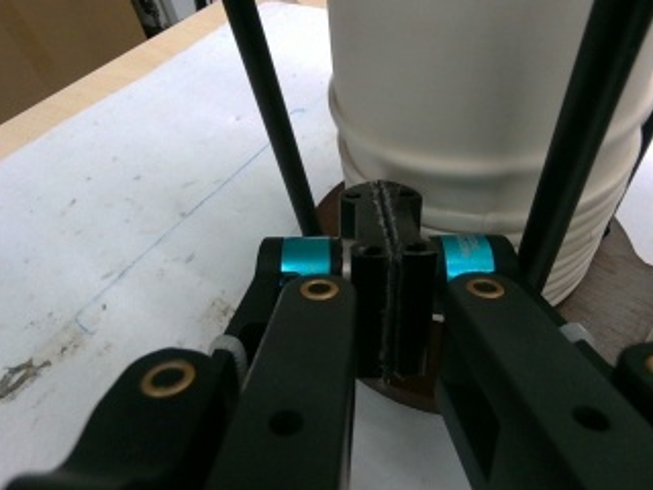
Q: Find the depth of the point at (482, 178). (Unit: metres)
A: 0.089 m
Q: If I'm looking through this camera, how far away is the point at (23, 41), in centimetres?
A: 136.6 cm
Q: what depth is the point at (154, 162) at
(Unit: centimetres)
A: 22.3 cm
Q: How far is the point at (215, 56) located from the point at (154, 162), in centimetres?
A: 11.1 cm
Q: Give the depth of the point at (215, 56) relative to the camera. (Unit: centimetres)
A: 29.4 cm
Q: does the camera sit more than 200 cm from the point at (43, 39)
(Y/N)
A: N
